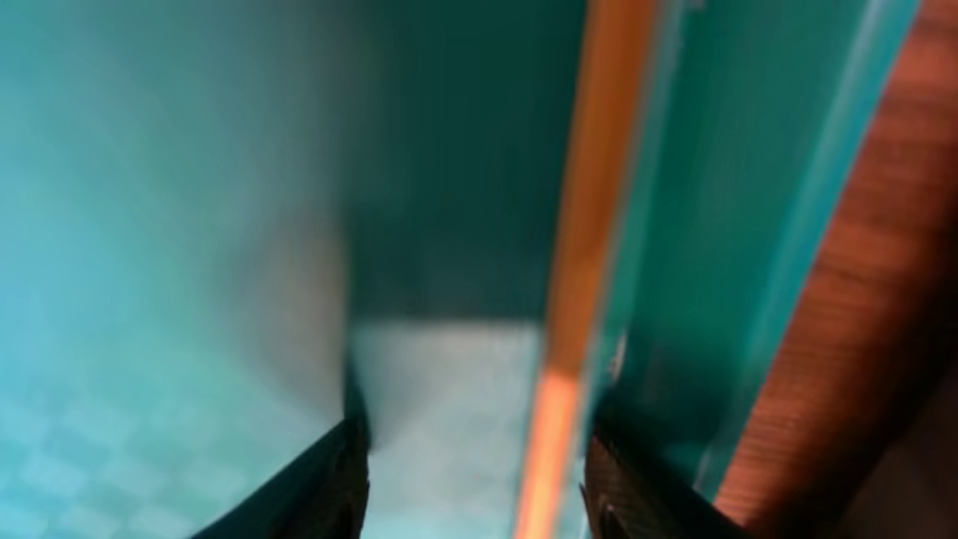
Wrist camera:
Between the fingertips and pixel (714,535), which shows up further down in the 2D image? pixel (714,535)
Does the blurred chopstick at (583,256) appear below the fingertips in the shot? no
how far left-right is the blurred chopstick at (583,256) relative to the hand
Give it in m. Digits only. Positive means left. -0.017
